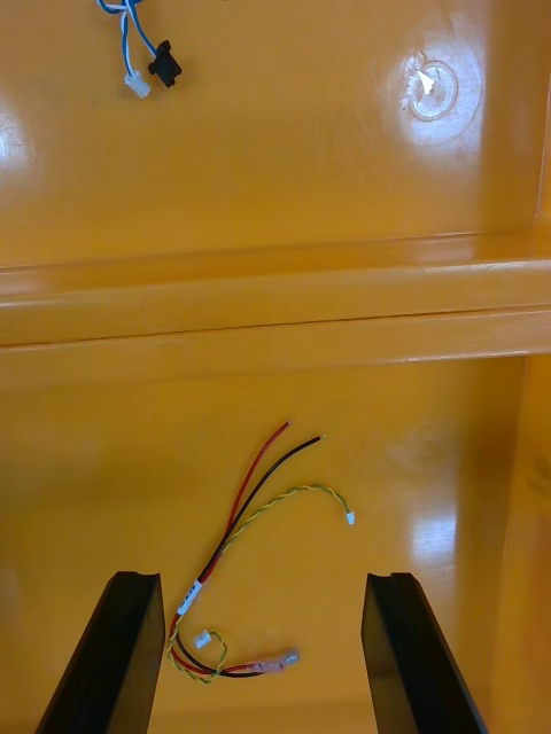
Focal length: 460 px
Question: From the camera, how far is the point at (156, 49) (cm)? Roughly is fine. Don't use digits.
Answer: Seventeen centimetres

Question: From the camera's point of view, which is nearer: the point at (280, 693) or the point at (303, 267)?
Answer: The point at (303, 267)

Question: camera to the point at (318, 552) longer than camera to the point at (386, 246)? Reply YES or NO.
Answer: YES

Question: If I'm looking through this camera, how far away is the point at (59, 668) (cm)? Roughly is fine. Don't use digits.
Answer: Twenty-six centimetres

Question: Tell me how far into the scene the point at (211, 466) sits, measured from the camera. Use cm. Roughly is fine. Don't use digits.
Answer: Twenty-two centimetres

